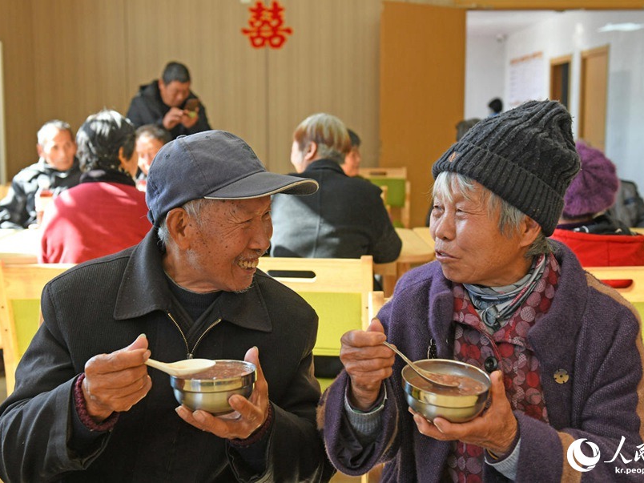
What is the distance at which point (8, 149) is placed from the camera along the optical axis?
6.71 metres

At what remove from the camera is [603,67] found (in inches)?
353

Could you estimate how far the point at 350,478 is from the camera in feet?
9.75

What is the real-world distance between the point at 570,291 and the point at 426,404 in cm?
39

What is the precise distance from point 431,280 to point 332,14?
6.25 meters

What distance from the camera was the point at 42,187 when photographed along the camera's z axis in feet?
14.1

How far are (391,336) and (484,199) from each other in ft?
1.00

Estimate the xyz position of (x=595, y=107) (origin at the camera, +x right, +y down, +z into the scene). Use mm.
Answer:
(3266, -1597, 9307)

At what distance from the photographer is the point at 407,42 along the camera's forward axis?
695 centimetres

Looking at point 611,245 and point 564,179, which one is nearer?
point 564,179

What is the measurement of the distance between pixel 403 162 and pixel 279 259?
202 inches

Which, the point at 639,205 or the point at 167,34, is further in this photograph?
the point at 167,34

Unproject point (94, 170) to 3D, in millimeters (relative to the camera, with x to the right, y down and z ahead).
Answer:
(-859, -270, 2943)

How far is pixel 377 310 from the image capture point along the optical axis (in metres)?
1.79

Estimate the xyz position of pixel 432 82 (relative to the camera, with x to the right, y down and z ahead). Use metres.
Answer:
(1.00, -1.44, 7.07)

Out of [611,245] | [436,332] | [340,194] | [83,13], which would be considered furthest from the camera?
[83,13]

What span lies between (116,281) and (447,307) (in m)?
0.60

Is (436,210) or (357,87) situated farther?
(357,87)

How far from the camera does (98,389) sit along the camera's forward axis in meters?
1.17

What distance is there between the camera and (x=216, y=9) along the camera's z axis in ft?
23.8

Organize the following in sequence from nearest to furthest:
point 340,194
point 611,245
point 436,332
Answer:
1. point 436,332
2. point 611,245
3. point 340,194

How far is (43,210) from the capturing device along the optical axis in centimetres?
342

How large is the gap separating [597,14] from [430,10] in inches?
126
